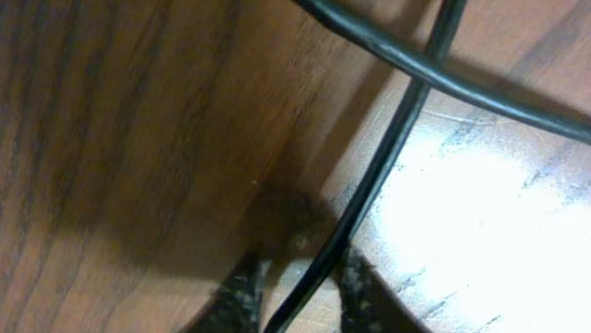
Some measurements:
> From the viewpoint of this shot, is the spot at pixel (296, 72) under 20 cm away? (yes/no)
yes
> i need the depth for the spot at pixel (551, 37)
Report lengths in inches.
3.1 in
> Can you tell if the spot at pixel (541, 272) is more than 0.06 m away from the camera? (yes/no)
yes
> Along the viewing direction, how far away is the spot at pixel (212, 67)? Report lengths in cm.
8.0 cm
